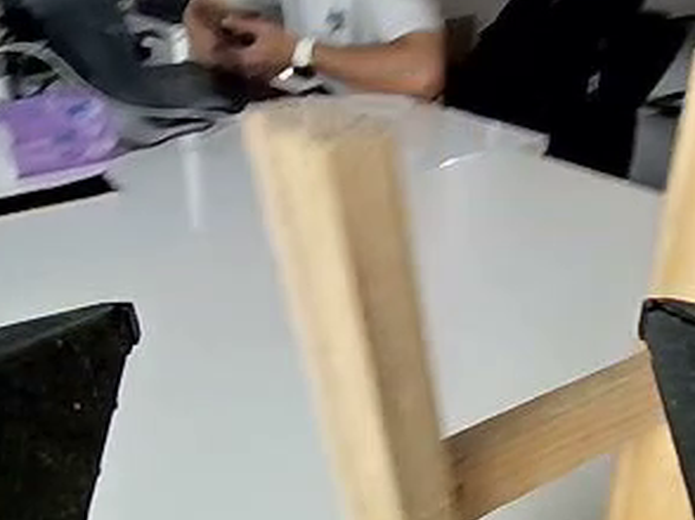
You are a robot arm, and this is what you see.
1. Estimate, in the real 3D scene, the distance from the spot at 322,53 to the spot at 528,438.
948 mm
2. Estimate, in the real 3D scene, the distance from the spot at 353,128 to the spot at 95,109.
709 mm
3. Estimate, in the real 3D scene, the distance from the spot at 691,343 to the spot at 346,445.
108 mm
